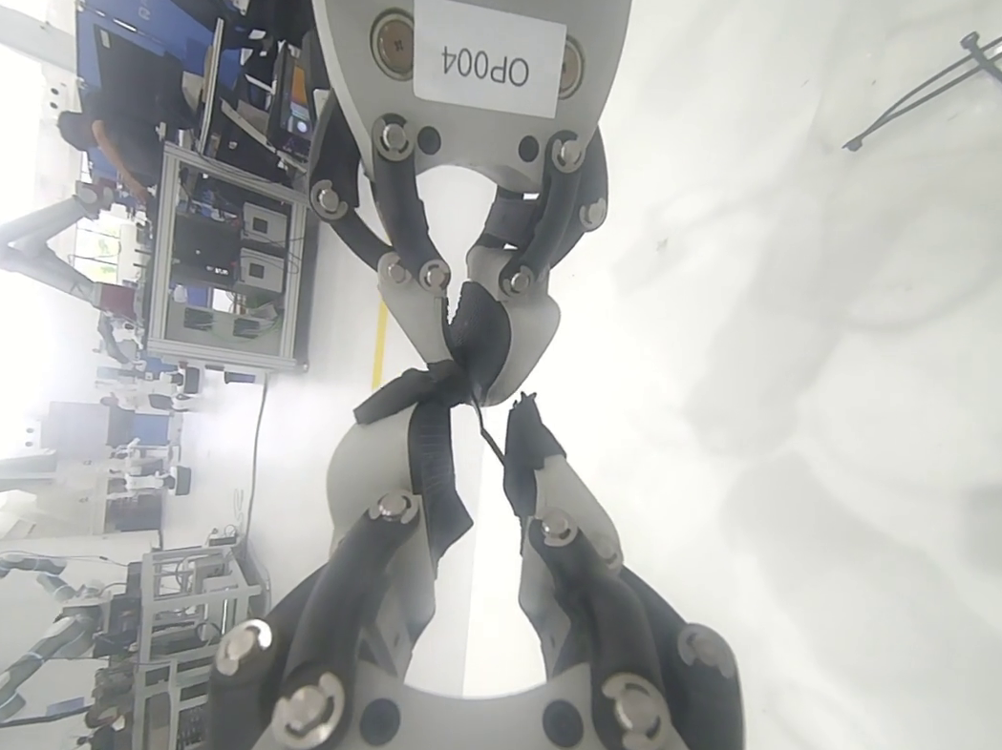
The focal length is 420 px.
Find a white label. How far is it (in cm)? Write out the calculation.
Pixel: (479, 57)
Edges: (415, 46), (561, 68)
Size in the image = √((561 − 415)² + (68 − 46)²) = 148 px
Real size ≈ 3.5 cm
Depth = focal length × real size ÷ size in the image = 420 × 3.5 ÷ 148 = 9.9 cm
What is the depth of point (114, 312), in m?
2.768
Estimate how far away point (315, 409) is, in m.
2.901
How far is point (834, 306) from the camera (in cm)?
22.8
